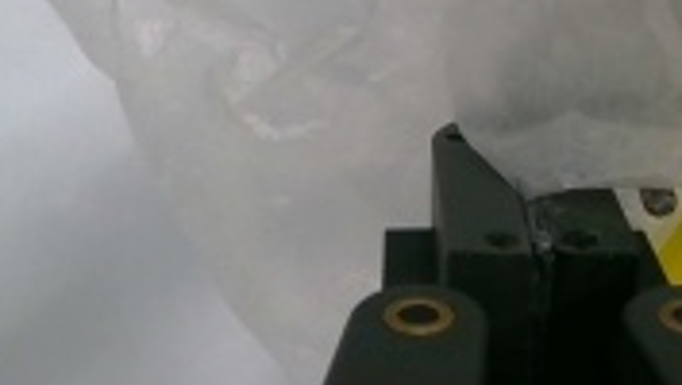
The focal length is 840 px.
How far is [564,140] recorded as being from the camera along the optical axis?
0.335 ft

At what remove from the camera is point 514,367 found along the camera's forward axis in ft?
0.278

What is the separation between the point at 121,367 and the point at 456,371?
12.1 cm

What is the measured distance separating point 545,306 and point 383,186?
63mm

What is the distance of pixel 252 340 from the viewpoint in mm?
182

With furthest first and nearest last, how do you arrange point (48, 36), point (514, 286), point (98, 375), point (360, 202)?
point (48, 36) → point (98, 375) → point (360, 202) → point (514, 286)

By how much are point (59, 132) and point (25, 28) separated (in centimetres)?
3.6

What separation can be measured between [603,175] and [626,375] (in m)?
0.033

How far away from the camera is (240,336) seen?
0.182m

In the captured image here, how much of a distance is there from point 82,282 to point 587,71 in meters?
0.124

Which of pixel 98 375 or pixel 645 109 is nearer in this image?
pixel 645 109

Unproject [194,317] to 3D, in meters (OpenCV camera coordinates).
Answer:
(-0.031, 0.027, 0.183)

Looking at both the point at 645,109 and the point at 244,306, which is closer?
the point at 645,109

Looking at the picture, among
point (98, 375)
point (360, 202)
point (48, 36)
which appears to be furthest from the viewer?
point (48, 36)

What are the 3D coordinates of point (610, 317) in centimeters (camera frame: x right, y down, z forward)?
(2.8, 1.3, 8.4)

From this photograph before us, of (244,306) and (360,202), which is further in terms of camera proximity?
(244,306)

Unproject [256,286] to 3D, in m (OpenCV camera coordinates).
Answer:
(-0.017, 0.019, 0.174)

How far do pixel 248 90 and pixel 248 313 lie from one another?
0.170 feet

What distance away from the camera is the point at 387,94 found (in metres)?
0.137

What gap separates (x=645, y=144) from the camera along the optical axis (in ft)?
0.329

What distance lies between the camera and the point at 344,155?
0.481 ft

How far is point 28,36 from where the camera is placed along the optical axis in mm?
222

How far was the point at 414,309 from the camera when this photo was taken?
7.8 cm
